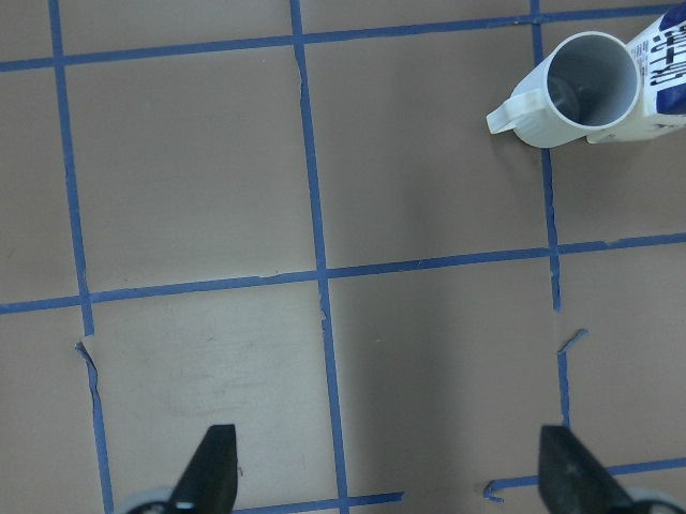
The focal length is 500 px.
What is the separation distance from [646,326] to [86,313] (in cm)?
57.8

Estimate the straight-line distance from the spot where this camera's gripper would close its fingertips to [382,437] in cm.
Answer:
37.8

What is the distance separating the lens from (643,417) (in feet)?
1.713

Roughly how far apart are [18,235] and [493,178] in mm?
484

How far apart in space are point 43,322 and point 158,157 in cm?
20.3

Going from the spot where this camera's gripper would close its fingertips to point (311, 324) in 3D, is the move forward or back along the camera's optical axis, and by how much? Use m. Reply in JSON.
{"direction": "forward", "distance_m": 0.349}

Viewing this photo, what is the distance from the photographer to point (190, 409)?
0.508 m

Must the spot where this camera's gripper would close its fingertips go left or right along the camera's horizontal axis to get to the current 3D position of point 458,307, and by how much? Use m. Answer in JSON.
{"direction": "right", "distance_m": 0.103}

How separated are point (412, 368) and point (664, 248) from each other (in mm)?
291

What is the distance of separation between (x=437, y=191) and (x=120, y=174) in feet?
1.053

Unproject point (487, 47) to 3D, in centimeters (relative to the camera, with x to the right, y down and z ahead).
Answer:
(14.4, -21.5, 50.6)

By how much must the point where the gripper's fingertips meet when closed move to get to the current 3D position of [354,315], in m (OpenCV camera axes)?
(-0.004, 0.001, 0.350)

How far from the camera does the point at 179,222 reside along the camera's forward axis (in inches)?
19.77

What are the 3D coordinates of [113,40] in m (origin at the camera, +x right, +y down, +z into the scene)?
(-0.232, -0.219, 0.495)

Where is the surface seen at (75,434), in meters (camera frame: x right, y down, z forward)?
(-0.276, 0.179, 0.506)

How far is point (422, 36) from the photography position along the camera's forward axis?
0.503 metres

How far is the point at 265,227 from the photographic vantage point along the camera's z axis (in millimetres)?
505

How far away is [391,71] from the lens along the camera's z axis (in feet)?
1.651

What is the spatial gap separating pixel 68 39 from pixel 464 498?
619 mm

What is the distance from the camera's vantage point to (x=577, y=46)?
429mm

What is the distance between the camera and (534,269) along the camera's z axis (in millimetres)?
514

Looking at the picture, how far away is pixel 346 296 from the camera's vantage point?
510 mm
